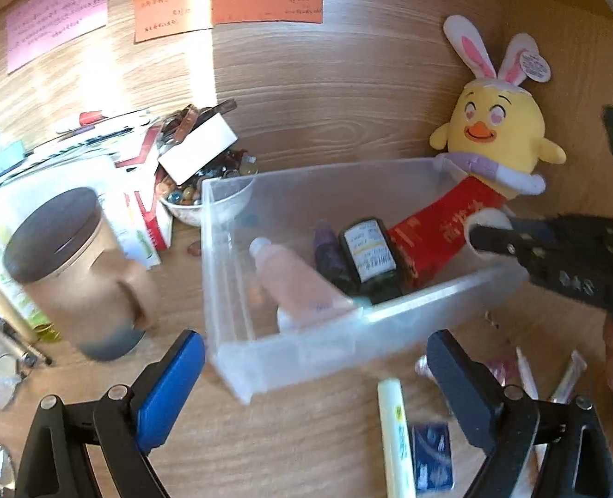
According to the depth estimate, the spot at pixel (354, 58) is 29 centimeters from the camera.
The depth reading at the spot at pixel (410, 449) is 13 centimeters.
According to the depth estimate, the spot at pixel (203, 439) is 15 centimeters from the camera.
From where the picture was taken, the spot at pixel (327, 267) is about 22 centimeters away.
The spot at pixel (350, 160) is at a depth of 39 centimeters.
